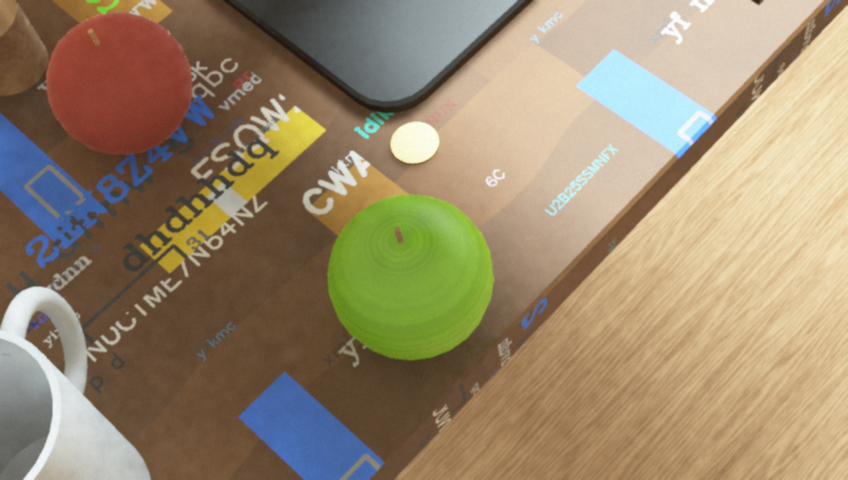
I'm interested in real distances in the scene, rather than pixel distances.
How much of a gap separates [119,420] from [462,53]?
0.818 ft

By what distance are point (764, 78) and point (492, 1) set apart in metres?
0.15

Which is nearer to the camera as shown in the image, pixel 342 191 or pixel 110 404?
pixel 110 404

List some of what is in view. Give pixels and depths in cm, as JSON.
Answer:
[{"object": "mug", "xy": [30, 404], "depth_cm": 54.4}]

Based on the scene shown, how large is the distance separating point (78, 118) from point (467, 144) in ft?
0.62

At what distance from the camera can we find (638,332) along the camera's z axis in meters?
1.57

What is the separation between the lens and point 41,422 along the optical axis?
562 millimetres

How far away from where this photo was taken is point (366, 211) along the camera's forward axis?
0.55 metres

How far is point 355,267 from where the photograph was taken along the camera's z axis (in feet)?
1.74

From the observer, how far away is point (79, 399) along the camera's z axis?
492 millimetres

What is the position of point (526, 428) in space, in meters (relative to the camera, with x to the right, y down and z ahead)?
(0.125, 0.230, 1.528)

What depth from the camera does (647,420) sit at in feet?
4.97

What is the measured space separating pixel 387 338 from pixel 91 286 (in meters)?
0.17

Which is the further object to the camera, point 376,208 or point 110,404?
point 110,404

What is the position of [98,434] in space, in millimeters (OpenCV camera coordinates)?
(-130, 78, 500)

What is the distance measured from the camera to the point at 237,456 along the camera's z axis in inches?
22.17

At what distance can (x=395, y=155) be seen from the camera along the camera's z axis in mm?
627
